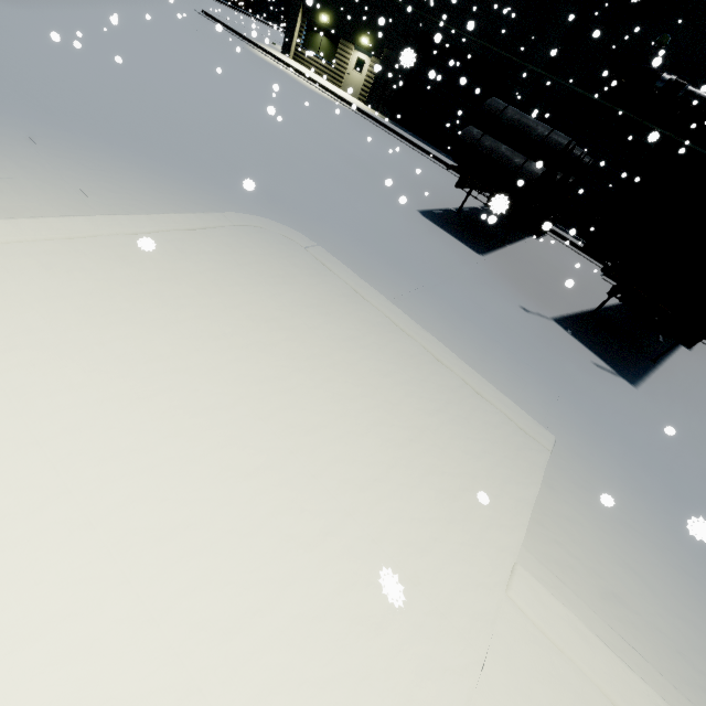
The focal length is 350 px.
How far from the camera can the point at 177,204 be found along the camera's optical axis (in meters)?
5.33

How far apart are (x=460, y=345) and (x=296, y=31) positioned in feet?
91.8

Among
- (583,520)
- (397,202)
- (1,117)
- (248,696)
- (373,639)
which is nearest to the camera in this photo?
(248,696)

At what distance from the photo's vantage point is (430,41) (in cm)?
1941

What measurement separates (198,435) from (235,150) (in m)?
7.62

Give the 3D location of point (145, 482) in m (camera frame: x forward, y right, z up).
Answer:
(2.25, -1.33, -0.83)

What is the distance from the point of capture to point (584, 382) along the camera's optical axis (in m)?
6.58

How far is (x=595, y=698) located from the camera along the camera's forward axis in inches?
94.2

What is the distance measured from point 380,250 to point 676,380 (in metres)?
8.19

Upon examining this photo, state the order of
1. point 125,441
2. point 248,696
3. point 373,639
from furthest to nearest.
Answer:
point 125,441 → point 373,639 → point 248,696

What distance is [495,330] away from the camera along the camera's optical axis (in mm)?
6660

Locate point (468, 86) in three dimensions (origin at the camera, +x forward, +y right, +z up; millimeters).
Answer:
(19078, 6230, 14398)

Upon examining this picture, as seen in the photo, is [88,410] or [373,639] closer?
[373,639]

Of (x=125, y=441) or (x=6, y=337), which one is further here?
(x=6, y=337)

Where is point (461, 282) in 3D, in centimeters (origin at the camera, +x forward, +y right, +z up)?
(768, 237, 152)

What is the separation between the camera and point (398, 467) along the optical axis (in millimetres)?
3143

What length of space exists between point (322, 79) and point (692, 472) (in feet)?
88.3

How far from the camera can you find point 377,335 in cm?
446

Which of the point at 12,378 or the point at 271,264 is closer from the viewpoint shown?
the point at 12,378

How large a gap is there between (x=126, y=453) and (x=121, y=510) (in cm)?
37

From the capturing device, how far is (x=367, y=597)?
229 cm

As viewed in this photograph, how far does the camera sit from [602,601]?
3.31 meters

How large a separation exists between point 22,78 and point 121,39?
22.9 feet
